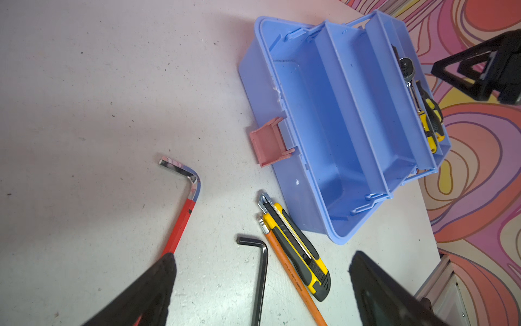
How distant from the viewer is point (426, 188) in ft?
1.837

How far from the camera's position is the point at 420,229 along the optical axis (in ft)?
1.542

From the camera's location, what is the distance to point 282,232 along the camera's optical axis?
242mm

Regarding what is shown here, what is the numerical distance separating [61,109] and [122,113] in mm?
44

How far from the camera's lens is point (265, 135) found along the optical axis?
24.2 centimetres

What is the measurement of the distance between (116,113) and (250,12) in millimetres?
262

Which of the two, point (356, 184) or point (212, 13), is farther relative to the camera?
point (356, 184)

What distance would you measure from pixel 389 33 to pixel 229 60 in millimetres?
276

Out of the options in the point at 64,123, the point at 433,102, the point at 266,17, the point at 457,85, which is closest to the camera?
the point at 64,123

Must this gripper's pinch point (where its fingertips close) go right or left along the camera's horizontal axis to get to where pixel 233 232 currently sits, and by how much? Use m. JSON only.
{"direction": "left", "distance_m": 0.034}

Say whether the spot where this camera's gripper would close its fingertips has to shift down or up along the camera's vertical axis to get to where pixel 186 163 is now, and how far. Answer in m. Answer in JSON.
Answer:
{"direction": "up", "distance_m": 0.047}

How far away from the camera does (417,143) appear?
0.269 m

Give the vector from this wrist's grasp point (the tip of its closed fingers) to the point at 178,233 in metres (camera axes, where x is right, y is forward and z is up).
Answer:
(-0.083, 0.089, -0.018)

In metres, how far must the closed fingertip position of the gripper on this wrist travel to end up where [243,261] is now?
0.143

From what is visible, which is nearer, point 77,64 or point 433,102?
point 77,64

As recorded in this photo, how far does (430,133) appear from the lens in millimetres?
280

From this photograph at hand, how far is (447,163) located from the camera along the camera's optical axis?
515mm

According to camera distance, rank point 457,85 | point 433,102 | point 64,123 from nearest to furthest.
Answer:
point 64,123 < point 457,85 < point 433,102

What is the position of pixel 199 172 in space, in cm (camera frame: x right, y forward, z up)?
(-7.4, 21.5, -1.4)

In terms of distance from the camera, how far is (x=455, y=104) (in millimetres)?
492

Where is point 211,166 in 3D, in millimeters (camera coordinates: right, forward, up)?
(-62, 224, -7)

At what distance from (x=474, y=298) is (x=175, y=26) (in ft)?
2.950

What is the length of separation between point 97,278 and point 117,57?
7.87 inches

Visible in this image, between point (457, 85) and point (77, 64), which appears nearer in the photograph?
point (77, 64)

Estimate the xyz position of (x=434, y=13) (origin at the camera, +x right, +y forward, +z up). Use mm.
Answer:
(486, 514, 386)

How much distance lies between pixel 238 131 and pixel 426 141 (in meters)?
0.269

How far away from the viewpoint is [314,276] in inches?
9.84
